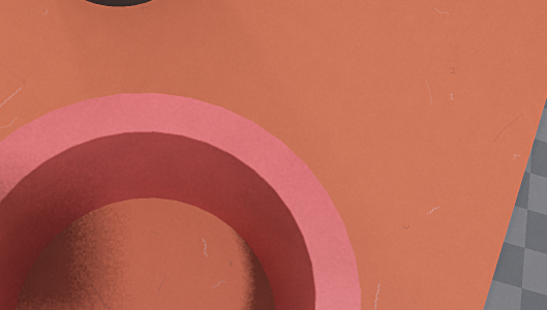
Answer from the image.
The surface at x=275, y=165 is at a depth of 14.6cm.
Between the surface at x=294, y=89 and the surface at x=291, y=182, the nearer to the camera turns out to be the surface at x=291, y=182.
The distance between the lens and the surface at x=83, y=267 is 17.5cm.
